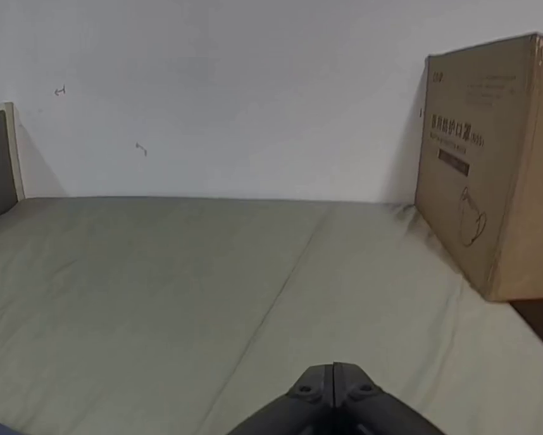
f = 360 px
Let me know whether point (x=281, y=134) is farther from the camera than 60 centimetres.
Yes
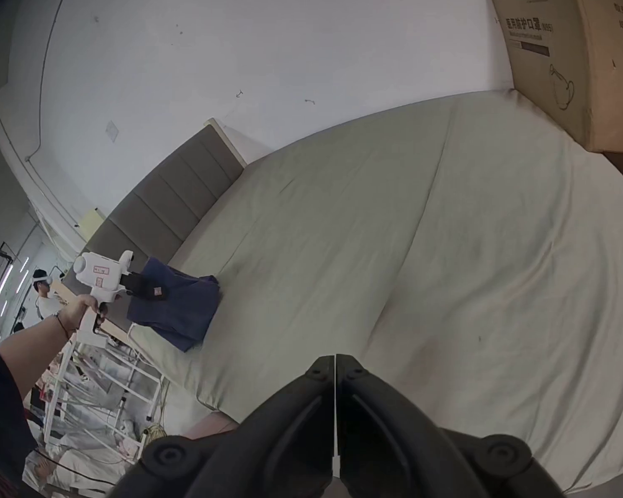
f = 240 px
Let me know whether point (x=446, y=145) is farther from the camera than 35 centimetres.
Yes
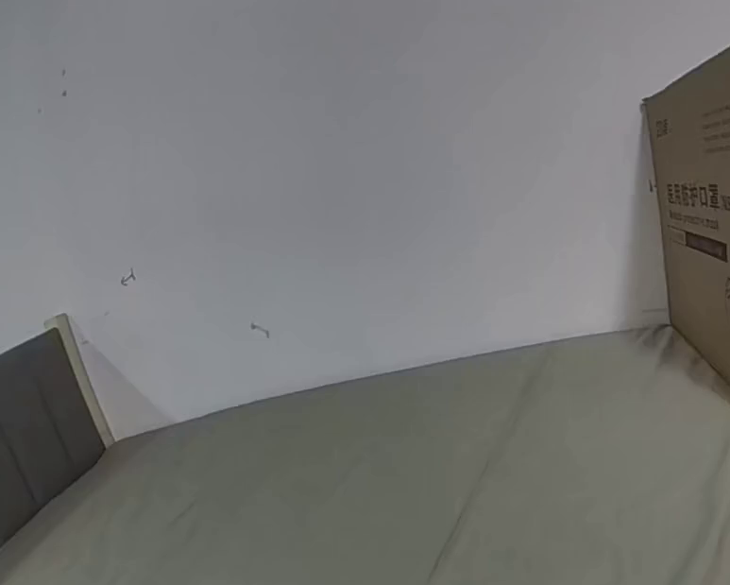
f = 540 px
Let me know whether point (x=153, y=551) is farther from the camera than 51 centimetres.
Yes
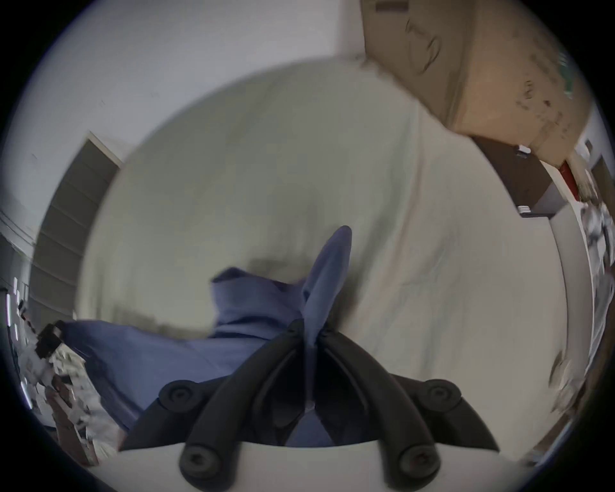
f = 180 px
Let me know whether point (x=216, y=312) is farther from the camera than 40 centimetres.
No
